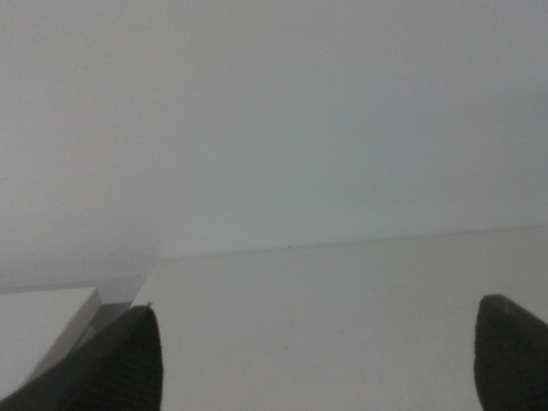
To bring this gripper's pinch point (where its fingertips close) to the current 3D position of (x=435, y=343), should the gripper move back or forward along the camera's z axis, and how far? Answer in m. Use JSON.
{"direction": "forward", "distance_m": 0.325}

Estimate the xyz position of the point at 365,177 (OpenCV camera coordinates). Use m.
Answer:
(0.112, -0.034, 0.624)

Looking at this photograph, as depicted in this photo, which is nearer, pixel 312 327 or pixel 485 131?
pixel 312 327

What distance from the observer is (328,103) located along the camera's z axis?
1.944 ft

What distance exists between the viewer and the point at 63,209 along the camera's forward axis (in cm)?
66.6

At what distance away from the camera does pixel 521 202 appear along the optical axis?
62.4 cm

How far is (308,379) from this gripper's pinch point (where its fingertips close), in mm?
327

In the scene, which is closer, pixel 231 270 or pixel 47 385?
pixel 47 385

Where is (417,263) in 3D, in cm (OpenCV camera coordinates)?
(16.5, 6.6, 58.5)

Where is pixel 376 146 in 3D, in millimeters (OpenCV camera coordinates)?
(122, -70, 608)

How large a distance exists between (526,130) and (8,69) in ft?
1.956

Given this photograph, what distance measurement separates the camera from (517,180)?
2.014ft

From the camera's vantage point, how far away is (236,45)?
576mm

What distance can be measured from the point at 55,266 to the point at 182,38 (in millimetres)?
344

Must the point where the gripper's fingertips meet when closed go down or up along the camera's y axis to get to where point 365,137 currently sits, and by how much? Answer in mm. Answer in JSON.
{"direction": "up", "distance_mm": 110}

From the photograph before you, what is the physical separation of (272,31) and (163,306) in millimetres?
323

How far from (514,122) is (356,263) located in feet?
0.806

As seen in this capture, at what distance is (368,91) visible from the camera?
58.4cm

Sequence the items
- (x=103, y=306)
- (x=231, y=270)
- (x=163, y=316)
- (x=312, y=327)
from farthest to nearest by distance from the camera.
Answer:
(x=103, y=306)
(x=231, y=270)
(x=163, y=316)
(x=312, y=327)

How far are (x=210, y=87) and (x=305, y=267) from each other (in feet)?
0.774

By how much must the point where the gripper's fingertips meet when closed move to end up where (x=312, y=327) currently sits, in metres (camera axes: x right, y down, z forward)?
(0.025, 0.088, 0.375)

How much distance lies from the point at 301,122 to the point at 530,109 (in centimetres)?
26.3

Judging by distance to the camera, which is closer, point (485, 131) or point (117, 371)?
point (117, 371)

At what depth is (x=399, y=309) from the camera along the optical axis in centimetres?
50.0

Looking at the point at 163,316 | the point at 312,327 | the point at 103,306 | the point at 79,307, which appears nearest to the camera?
the point at 312,327

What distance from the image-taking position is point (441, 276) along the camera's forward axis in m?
0.548

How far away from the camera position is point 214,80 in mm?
592
